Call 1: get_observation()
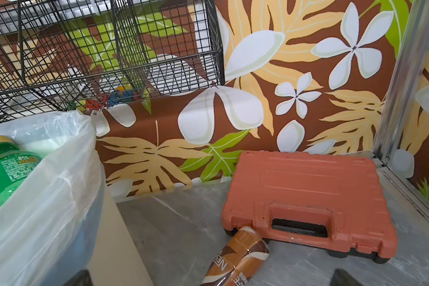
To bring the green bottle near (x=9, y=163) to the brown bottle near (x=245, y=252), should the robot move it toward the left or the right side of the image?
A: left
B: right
B
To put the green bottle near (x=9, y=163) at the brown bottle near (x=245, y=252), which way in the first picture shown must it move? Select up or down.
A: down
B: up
A
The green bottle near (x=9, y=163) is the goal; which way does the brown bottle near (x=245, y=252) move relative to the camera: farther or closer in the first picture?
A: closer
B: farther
A
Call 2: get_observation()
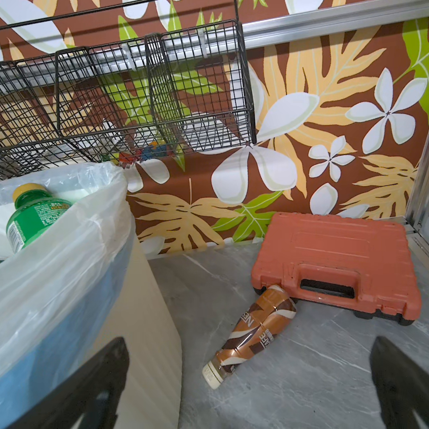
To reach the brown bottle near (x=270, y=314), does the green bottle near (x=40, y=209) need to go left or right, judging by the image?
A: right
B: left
A
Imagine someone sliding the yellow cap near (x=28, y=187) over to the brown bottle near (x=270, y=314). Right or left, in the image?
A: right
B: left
A
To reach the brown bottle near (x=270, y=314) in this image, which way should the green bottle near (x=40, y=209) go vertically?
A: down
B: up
A
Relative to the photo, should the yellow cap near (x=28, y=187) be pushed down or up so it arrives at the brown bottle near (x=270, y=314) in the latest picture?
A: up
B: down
B
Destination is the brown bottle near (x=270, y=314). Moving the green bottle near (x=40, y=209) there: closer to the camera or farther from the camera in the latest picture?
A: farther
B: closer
A
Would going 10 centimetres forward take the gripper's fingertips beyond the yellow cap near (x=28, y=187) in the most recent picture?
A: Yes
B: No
B
